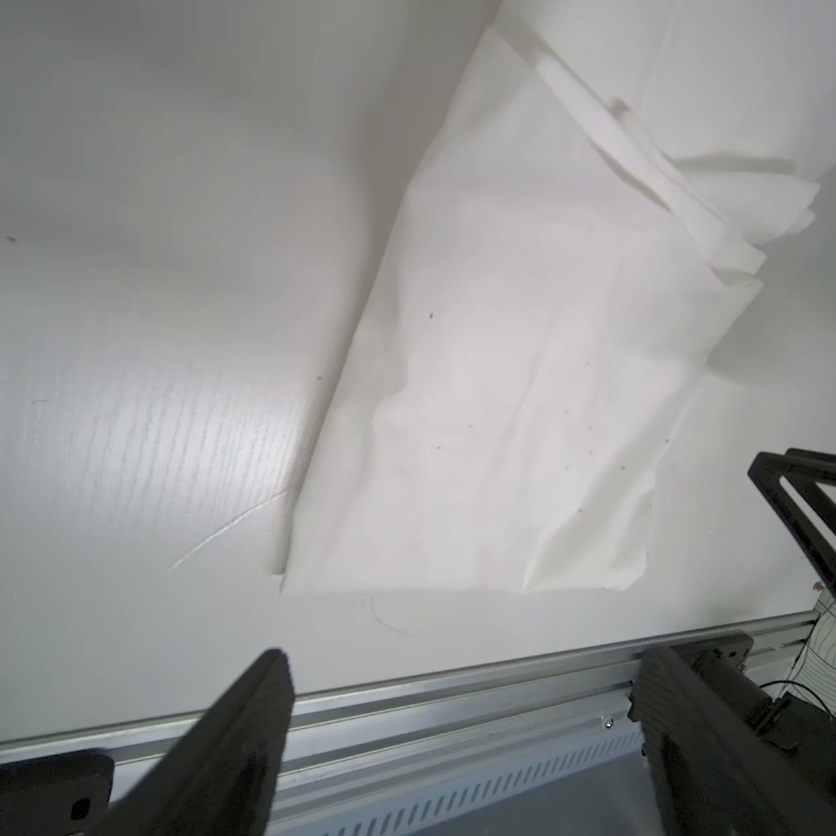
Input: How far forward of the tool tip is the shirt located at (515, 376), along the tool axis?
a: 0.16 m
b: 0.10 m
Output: a
